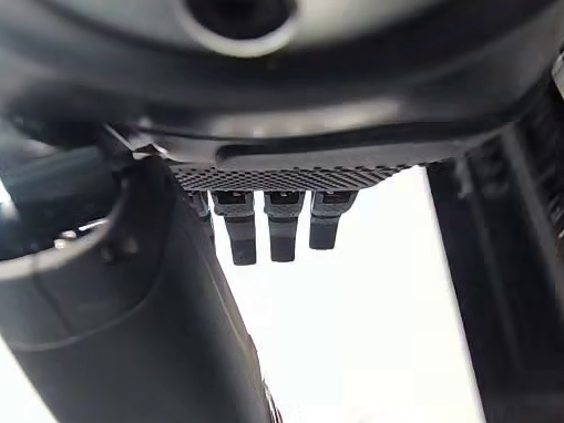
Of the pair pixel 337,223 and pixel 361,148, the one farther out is pixel 337,223.
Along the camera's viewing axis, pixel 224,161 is seventy millimetres out.
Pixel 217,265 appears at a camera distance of seventy-four millimetres.
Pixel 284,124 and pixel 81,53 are thirty millimetres apart.
